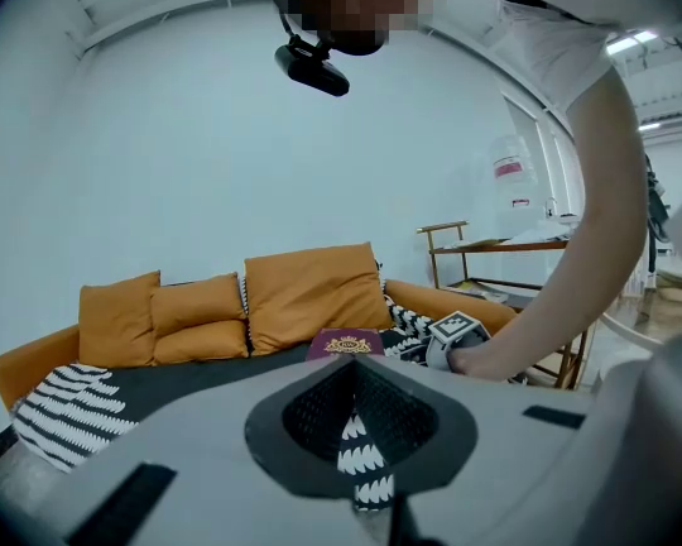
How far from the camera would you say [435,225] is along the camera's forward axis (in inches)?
48.45

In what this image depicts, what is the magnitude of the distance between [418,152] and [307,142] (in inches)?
31.17

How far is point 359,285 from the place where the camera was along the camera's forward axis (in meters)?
0.861

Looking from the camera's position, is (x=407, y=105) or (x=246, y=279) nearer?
(x=246, y=279)

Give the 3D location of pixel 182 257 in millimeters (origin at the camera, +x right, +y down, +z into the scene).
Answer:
(-830, -69, 843)

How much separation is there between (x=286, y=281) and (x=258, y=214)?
0.417 m

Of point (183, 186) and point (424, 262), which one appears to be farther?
point (424, 262)

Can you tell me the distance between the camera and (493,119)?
1375mm

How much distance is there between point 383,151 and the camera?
108.9cm

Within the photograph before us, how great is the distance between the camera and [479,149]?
1320 mm

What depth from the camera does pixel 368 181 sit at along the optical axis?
42.65 inches

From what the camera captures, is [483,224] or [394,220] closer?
[394,220]

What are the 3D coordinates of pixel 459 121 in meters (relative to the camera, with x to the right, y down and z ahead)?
(1.062, -1.357, 1.240)

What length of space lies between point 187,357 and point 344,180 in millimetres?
1162

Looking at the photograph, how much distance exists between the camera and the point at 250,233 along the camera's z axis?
941mm

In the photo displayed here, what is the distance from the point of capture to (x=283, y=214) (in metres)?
0.979

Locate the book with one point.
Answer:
[346, 343]

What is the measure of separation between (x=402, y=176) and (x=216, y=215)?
1149 millimetres
